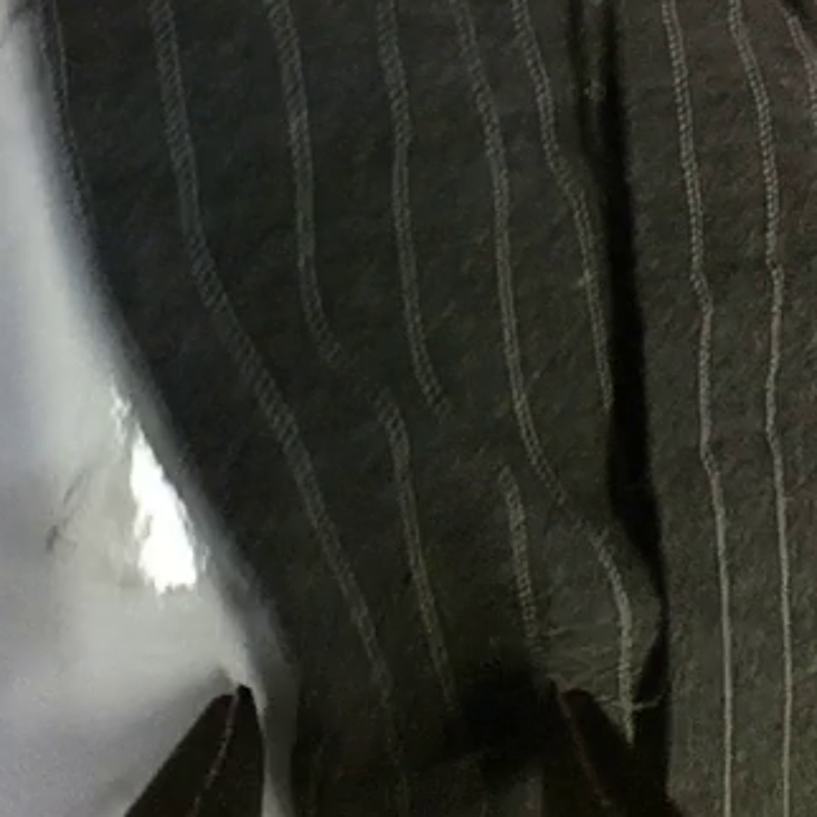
1. Is the striped cloth at (x=544, y=54) right of the gripper or left of it?
(A) right
(B) left
A
2. In the wrist-mounted camera's frame, is an up or a down shift needed to point at the striped cloth at (x=544, y=54)?
(A) down
(B) up
B
3. If we only count the gripper's forward direction, how far is the striped cloth at (x=544, y=54) from the fingertips?
(A) 53 millimeters
(B) 116 millimeters
(C) 253 millimeters
(D) 24 millimeters
A
